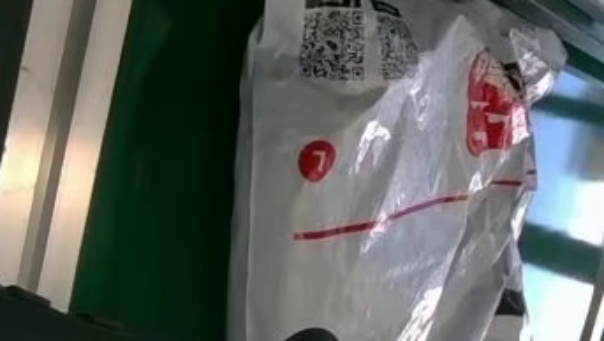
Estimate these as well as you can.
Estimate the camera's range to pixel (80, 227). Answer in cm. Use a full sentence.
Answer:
From where the picture was taken, pixel (80, 227) is about 34.0 cm away.
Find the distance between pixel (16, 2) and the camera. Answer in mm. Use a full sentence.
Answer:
Measured from the camera, pixel (16, 2) is 296 mm away.
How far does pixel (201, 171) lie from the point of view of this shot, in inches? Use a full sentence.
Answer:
The camera is separated from pixel (201, 171) by 15.1 in.
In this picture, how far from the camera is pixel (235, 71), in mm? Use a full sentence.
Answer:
From the viewpoint of this photo, pixel (235, 71) is 379 mm away.
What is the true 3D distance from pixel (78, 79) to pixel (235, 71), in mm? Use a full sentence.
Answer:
The distance of pixel (78, 79) from pixel (235, 71) is about 82 mm.
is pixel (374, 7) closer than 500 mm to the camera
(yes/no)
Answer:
yes
